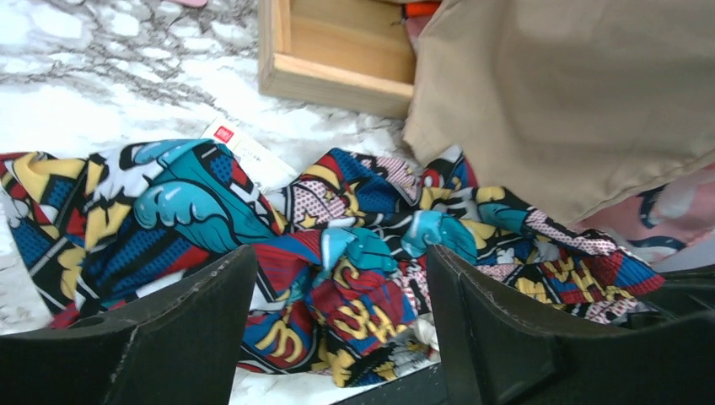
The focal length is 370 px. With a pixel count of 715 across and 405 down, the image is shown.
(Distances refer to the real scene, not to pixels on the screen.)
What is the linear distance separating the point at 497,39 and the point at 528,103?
0.080 m

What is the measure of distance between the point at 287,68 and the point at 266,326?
216 mm

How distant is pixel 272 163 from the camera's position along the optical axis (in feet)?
1.159

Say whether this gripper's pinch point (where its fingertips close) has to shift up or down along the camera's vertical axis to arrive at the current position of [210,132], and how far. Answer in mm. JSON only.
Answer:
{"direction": "up", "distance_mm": 86}

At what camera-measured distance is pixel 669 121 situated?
319 mm

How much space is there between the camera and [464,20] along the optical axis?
40.1cm

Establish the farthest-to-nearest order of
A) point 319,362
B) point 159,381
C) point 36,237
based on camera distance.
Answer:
1. point 319,362
2. point 36,237
3. point 159,381

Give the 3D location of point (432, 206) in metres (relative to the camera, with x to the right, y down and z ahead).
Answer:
(0.075, -0.001, 0.384)

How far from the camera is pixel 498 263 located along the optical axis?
338 millimetres

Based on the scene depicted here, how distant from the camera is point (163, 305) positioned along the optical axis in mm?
85

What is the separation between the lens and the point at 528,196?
1.454 feet

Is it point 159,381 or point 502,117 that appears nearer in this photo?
point 159,381

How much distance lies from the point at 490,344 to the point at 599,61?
1.129 feet

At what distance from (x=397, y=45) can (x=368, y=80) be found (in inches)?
5.12

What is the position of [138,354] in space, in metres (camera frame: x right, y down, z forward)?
(-0.041, 0.027, 0.067)

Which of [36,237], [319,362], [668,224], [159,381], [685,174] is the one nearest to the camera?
[159,381]

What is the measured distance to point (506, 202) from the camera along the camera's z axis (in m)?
0.341

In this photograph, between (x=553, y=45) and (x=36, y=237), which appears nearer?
(x=36, y=237)

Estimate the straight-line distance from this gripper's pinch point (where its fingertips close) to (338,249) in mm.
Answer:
126

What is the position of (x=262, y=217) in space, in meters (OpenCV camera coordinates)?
(-0.070, 0.007, 0.260)

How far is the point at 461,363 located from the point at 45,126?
328 millimetres

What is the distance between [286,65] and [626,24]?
28.3cm

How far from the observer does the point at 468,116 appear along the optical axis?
17.14 inches

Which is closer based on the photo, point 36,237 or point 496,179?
point 36,237

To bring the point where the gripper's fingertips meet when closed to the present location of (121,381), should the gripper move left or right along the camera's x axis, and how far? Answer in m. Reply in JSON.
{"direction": "left", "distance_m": 0.034}

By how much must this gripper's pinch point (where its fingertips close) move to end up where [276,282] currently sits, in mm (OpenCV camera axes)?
(-52, 34, 107)

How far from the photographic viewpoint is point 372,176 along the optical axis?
0.347 m
